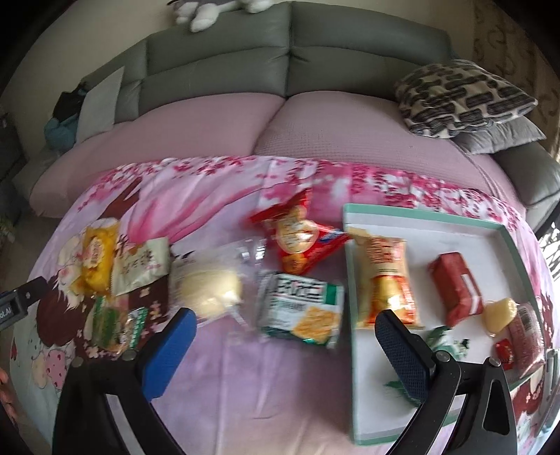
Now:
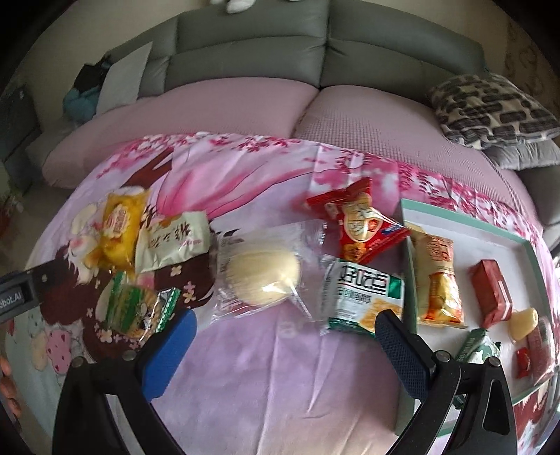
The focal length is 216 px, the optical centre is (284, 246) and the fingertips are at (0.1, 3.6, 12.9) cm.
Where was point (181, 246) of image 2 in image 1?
[146, 271]
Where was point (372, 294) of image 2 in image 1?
[307, 302]
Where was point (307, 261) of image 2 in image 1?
[244, 276]
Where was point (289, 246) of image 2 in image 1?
[223, 265]
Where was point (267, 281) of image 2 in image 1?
[205, 297]
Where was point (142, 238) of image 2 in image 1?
[117, 266]
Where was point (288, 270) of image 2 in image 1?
[224, 286]
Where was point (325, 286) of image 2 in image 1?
[263, 298]
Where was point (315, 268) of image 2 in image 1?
[252, 282]
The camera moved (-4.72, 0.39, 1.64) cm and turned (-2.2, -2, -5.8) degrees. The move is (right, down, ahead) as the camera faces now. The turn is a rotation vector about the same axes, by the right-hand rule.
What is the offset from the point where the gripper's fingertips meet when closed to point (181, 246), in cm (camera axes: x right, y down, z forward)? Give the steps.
Match in image 1: (146, 271)
Lens distortion: too large to triangulate
Depth ≈ 18.8 cm
Right of the camera ≈ -9.7 cm
Down from the camera ≈ 0.0 cm
Offset = (right, down, depth) − fingertips = (-9.7, 0.0, 18.8) − (0.1, 3.6, 12.9) = (-9.8, -3.6, 5.9) cm
Between the fingers? no
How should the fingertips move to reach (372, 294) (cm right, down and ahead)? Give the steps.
Match in image 1: (307, 302)
Lens distortion: too large to triangulate
Depth ≈ 15.1 cm
Right of the camera ≈ 6.7 cm
Down from the camera ≈ 3.6 cm
Offset = (right, down, depth) − fingertips = (6.7, 3.6, 15.1) − (0.1, 3.6, 12.9) = (6.6, 0.0, 2.2) cm
Between the fingers? no
